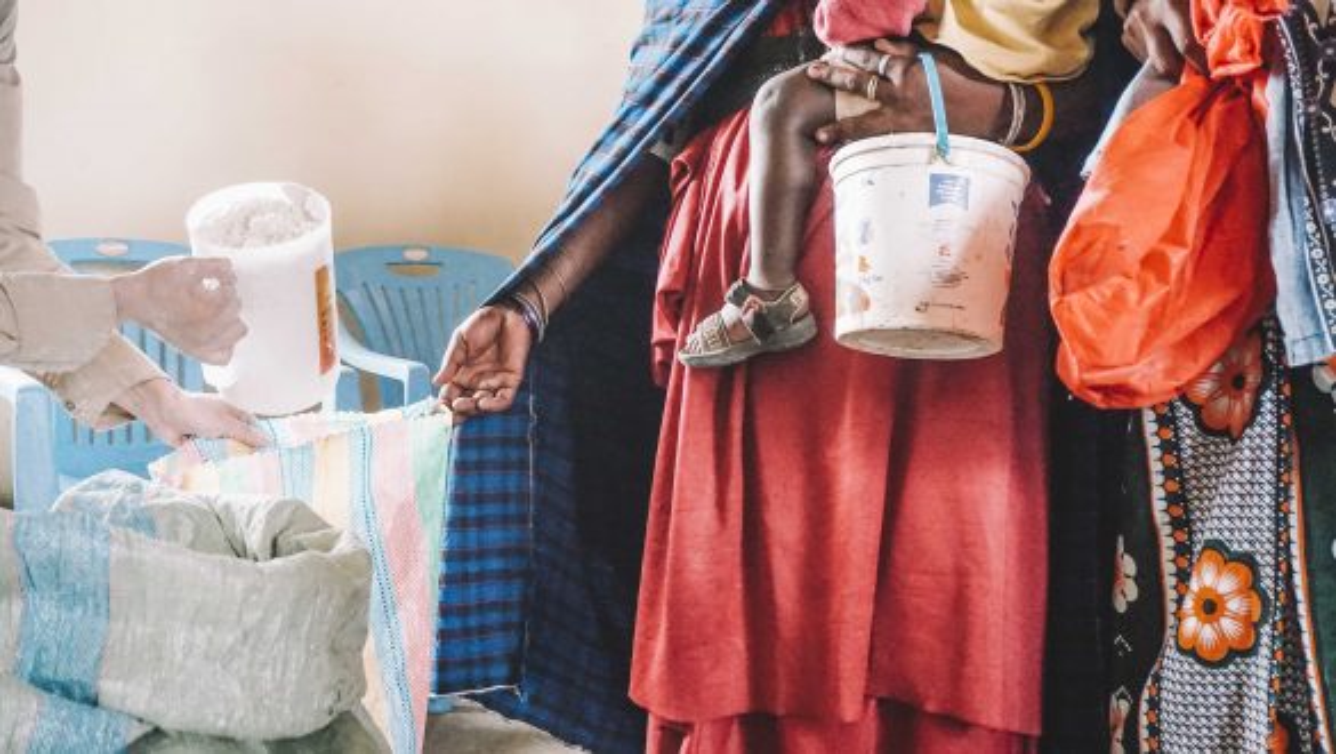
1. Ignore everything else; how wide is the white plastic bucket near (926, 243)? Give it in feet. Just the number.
0.6
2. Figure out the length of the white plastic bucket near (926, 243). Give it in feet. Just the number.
1.0
